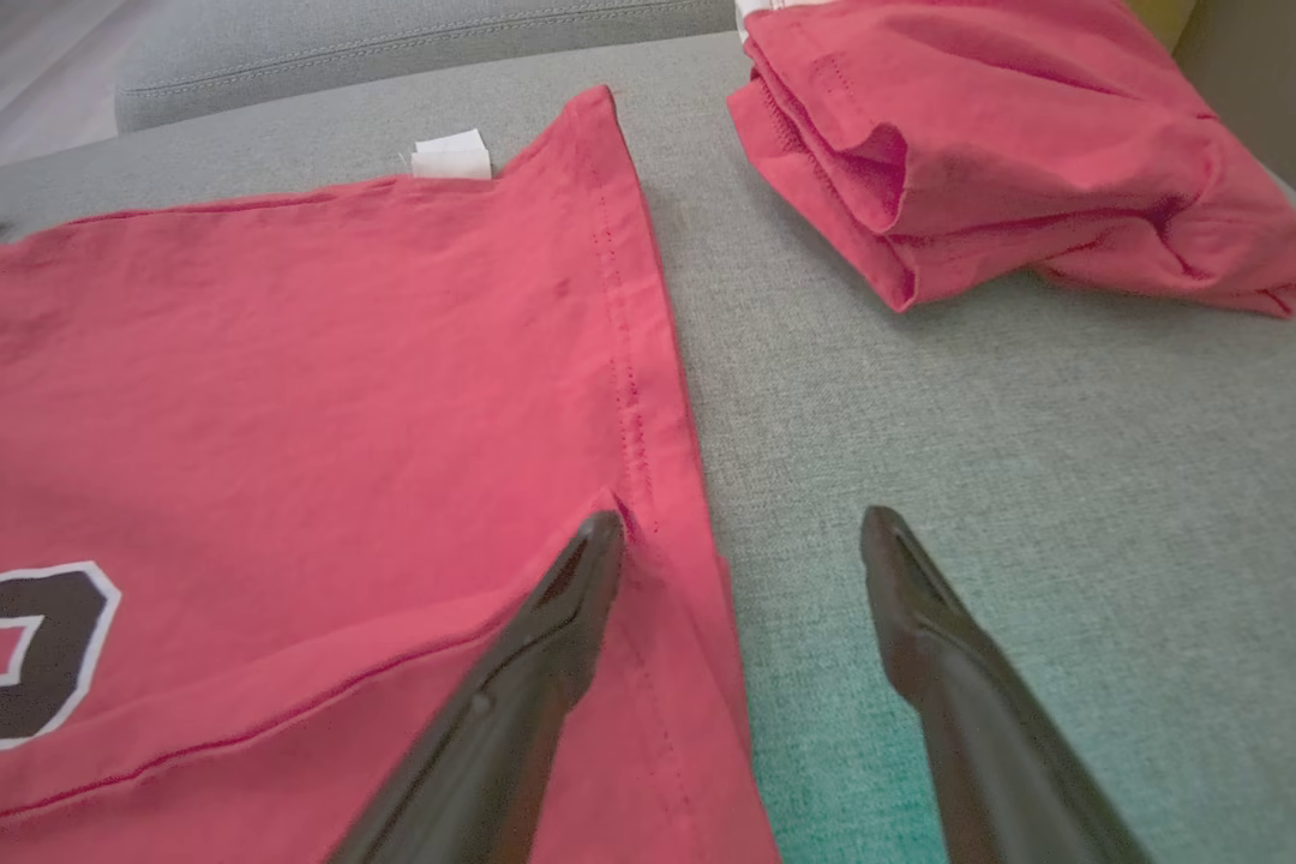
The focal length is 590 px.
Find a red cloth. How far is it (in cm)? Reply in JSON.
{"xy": [947, 142], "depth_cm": 14.1}
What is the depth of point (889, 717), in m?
0.120
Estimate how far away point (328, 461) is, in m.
0.145
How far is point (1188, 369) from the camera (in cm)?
16.7
